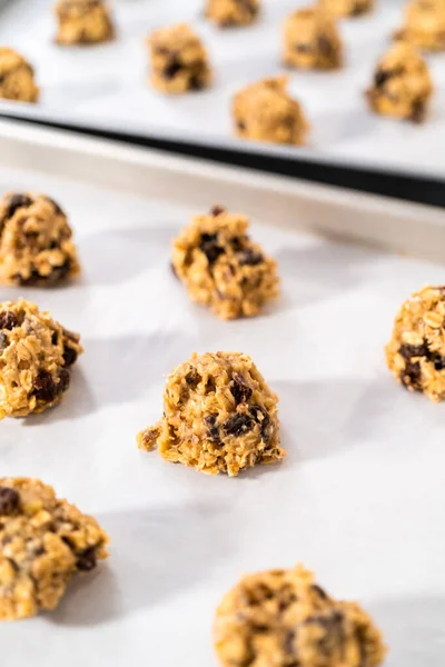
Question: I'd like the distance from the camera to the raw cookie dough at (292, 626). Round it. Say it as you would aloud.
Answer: thirteen inches

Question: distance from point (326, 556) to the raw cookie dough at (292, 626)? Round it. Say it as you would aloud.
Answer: two inches

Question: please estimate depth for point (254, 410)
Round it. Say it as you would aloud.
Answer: sixteen inches

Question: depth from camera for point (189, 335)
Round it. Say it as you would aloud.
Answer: eighteen inches

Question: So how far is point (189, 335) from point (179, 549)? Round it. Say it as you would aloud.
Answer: four inches

